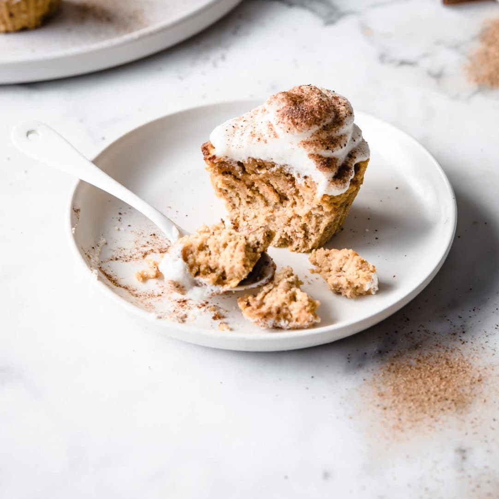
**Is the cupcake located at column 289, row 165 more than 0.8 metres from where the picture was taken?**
No

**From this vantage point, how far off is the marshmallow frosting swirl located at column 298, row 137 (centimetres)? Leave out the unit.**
52.6

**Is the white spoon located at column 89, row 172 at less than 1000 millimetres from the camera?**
Yes

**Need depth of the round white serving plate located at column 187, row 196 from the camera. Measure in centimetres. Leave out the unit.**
57.4

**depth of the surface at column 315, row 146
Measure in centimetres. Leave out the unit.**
52.8

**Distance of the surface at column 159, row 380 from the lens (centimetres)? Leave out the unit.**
50.5

